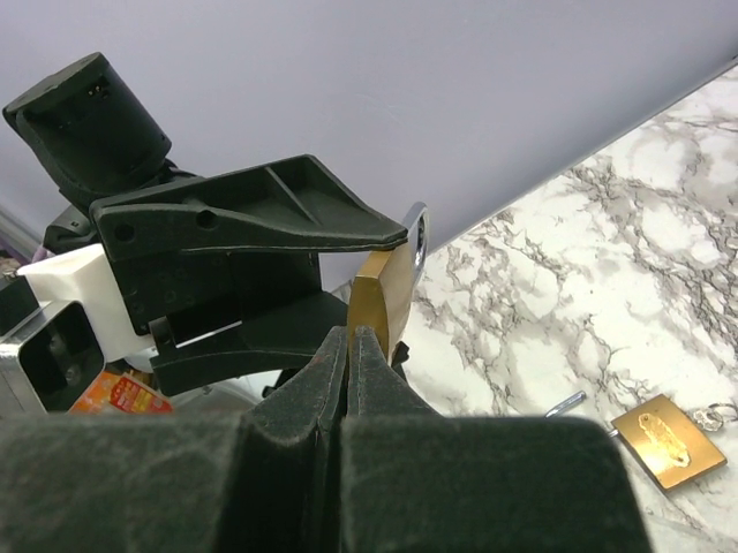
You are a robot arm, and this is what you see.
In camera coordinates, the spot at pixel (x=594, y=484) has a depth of 3.1 centimetres.
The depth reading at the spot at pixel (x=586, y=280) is 52.2 centimetres.
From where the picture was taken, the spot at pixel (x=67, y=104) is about 22.0 centimetres away.
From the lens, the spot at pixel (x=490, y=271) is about 61.4 centimetres away.
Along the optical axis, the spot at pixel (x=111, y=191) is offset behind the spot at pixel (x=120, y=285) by 4.7 centimetres.
